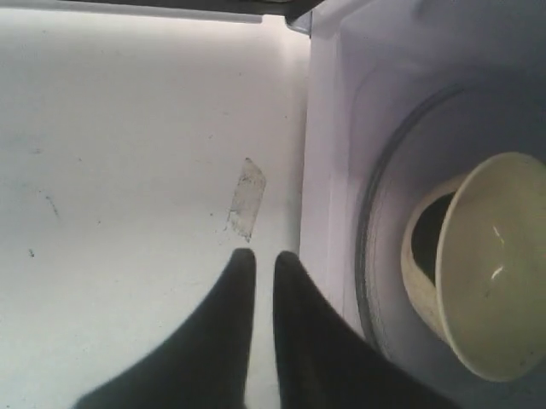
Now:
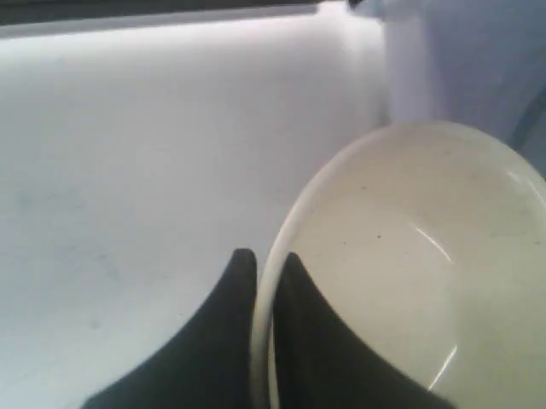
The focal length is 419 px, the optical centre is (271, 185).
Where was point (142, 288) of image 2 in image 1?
[84, 230]
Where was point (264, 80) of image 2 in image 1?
[207, 71]
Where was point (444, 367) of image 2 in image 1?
hidden
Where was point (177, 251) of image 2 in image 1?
[118, 203]
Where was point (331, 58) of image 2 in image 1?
[266, 62]
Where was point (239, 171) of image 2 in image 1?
[178, 143]
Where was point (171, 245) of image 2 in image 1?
[113, 197]
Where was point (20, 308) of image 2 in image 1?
out of view
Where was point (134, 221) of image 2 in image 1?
[82, 172]
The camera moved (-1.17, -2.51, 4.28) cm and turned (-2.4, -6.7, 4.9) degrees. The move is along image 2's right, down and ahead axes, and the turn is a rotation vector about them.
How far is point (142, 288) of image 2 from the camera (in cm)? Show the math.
Same point in image 1: (84, 230)
Lens distortion: small
With the camera's turn undone = (84, 230) rotated by (2.4, 6.7, -4.9) degrees = (144, 224)
Shift in y = 224 − 288 = -64 px
Pixels from centre = 224 − 185 = 39 px
Depth = (focal length × move down − pixels from centre × move ahead) / shift = (419 × (-2.51) − 39 × 4.28) / (-64) = (-1051.69 − 166.92) / (-64) = -1218.61 / (-64) = 19.0 cm
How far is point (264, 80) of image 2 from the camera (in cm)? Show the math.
Same point in image 1: (207, 71)
Lens distortion: small
With the camera's turn undone = (207, 71) rotated by (2.4, 6.7, -4.9) degrees = (246, 57)
Shift in y = 57 − 80 = -23 px
Pixels from centre = 57 − 185 = -128 px
Depth = (focal length × move down − pixels from centre × move ahead) / shift = (419 × (-2.51) − (-128) × 4.28) / (-23) = (-1051.69 − (-547.84)) / (-23) = -503.85 / (-23) = 21.9 cm
